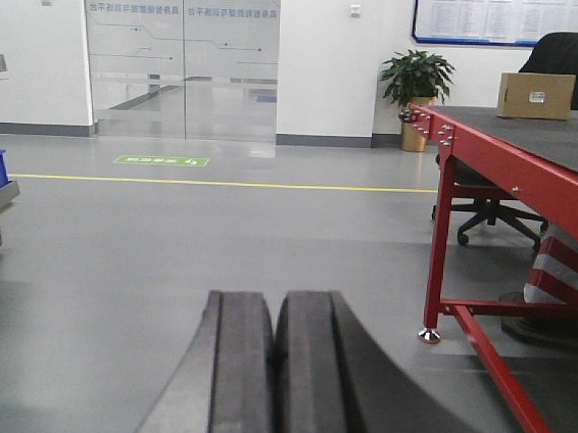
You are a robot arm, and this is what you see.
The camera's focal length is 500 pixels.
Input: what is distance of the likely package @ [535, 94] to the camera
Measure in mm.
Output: The camera is 1805 millimetres from the likely package @ [535, 94].
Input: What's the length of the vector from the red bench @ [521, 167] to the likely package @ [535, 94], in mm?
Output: The distance is about 759 millimetres.
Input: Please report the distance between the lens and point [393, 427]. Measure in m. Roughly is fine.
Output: 0.07 metres from the camera.
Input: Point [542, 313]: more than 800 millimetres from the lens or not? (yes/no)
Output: Yes.
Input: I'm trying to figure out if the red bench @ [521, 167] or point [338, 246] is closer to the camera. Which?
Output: The red bench @ [521, 167].
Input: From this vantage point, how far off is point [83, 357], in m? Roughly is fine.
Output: Estimated at 1.65 metres.
